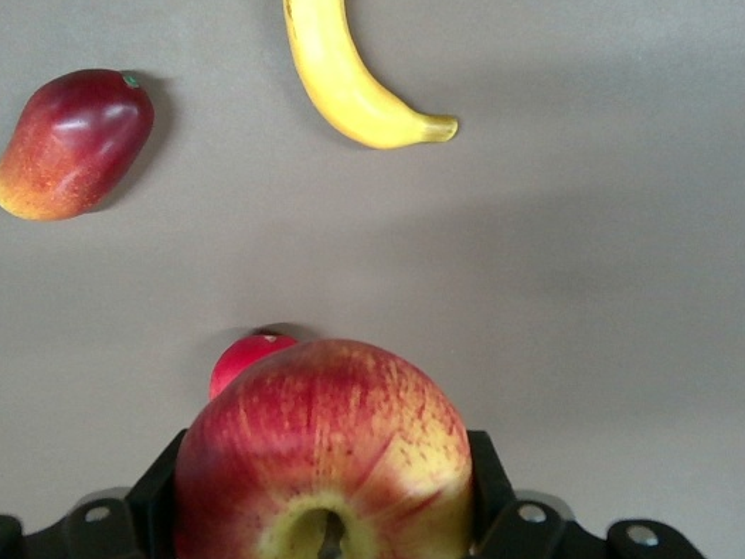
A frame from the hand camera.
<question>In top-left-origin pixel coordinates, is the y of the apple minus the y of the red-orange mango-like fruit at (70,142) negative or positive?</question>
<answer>Positive.</answer>
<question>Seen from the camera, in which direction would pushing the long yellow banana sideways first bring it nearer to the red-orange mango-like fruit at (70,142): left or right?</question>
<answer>Left.</answer>
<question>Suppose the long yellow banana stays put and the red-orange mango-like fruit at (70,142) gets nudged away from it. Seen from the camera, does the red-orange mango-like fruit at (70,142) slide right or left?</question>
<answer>Left.</answer>
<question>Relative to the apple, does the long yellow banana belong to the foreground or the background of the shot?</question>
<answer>The background.</answer>
